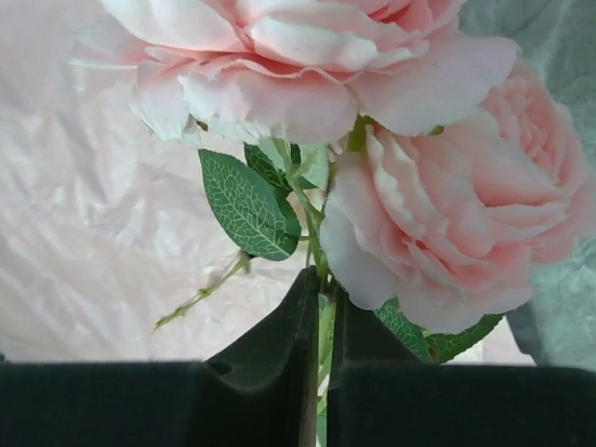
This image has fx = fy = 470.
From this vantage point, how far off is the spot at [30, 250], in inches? It's 15.6 inches away.
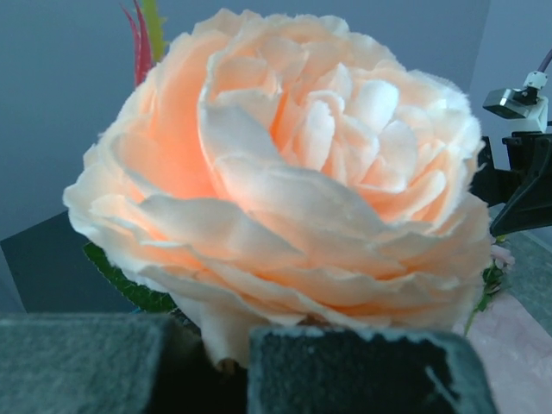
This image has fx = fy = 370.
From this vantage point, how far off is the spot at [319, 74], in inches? It's 3.3 inches away.
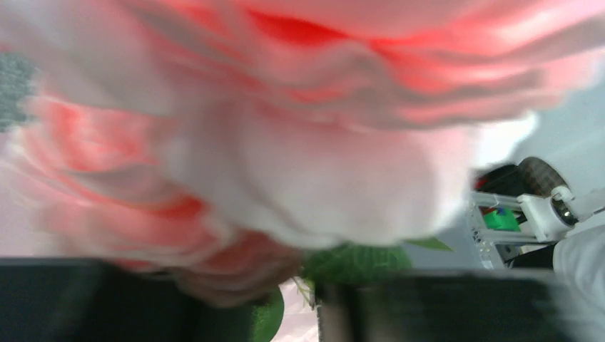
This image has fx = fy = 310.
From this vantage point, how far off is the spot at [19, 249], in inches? It's 16.1 inches away.
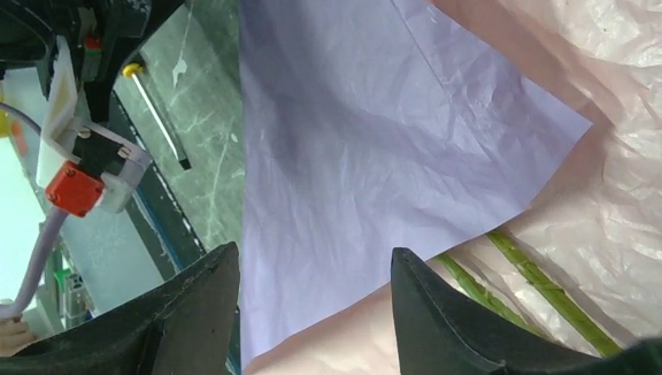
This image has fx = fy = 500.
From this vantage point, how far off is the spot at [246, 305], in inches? It's 13.9 inches away.
